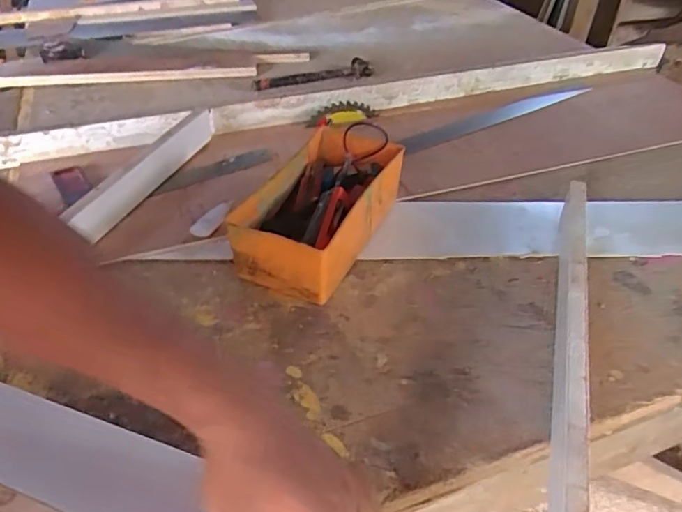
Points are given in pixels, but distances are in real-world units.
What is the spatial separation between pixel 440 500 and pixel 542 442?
10.2cm

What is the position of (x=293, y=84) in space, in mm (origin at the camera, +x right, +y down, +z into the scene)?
(-93, -334, 1085)

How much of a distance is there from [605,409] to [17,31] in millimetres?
1422

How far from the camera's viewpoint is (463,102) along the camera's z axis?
104.1 cm

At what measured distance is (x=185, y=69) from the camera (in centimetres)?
110.5

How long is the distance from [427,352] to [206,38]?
3.399ft

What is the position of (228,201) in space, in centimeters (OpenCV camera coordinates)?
(-15.1, -7.3, 75.0)

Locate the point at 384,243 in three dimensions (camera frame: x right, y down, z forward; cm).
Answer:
(5.5, -1.5, 70.2)

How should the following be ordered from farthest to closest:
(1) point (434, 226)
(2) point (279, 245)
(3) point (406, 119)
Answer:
(3) point (406, 119) > (1) point (434, 226) > (2) point (279, 245)

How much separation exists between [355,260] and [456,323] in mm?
144

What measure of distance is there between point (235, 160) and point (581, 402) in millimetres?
600

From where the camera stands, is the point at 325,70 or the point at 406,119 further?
the point at 325,70

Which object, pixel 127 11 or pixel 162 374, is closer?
pixel 162 374

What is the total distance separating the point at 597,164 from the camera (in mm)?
884

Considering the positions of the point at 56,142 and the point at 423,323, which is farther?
the point at 56,142

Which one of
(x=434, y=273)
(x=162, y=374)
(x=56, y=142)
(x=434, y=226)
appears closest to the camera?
(x=162, y=374)

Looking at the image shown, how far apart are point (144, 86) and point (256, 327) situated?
27.98 inches

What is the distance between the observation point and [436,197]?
78.9 centimetres

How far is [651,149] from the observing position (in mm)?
919

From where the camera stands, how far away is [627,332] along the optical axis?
59.0 centimetres

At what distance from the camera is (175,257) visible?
68.7 centimetres

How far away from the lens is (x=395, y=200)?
76.3 cm

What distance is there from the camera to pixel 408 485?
1.480 feet
